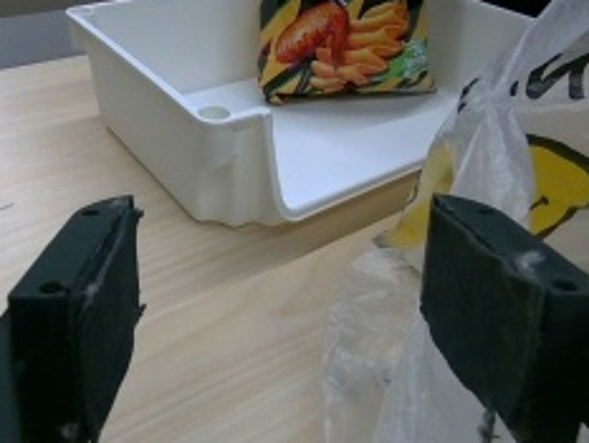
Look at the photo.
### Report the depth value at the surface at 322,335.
Roughly 10.4 in.

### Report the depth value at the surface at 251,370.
Roughly 9.6 in.

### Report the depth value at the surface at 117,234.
Roughly 3.5 in.

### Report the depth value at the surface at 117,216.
Roughly 3.6 in.

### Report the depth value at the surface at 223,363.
Roughly 9.6 in.

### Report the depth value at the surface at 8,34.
Roughly 80.1 in.

